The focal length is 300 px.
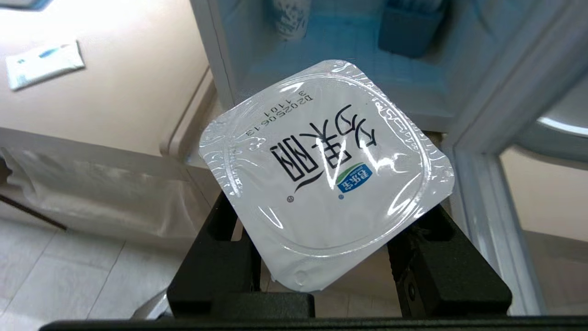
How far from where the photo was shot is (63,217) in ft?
3.416

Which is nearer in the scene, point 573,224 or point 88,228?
point 573,224

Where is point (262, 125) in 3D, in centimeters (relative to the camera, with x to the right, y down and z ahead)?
(-1.0, -1.3, 9.5)

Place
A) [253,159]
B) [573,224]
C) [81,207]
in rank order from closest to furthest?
[253,159] → [573,224] → [81,207]

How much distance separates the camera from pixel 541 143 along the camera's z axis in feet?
1.454

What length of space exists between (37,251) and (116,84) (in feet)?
3.952

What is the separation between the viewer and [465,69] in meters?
0.389

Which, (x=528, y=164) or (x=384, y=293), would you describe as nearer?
(x=528, y=164)

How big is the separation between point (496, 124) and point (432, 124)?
0.399ft

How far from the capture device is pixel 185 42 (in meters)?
0.592

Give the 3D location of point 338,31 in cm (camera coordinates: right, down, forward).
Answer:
(7.6, -23.4, 52.0)

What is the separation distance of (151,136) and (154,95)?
0.089 m

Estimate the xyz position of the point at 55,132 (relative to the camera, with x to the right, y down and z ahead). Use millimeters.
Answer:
(-385, -54, 480)

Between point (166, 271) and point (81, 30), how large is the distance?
0.944 metres

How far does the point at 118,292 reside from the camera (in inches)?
47.66

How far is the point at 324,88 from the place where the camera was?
0.102 meters

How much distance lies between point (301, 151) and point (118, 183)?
3.085ft

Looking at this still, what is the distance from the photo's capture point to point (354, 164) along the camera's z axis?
3.47 inches

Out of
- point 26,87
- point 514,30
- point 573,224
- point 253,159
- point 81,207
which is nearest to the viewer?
point 253,159

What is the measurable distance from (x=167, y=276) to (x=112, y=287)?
23.2 centimetres

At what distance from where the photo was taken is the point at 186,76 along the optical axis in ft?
1.779

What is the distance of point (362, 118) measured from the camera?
0.309ft

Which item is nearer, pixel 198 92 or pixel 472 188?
pixel 472 188
